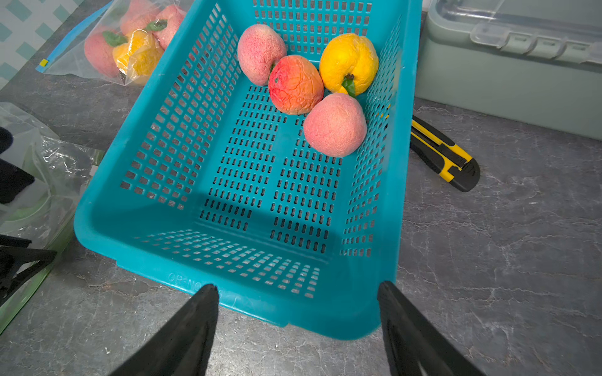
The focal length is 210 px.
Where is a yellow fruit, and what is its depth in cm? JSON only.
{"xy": [350, 59], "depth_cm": 25.6}
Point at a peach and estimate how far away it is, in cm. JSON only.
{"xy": [335, 129], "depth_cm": 22.8}
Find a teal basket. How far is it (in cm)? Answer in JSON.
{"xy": [214, 200], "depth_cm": 28.3}
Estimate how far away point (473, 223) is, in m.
0.239
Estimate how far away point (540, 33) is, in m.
0.177
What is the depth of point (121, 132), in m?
0.206
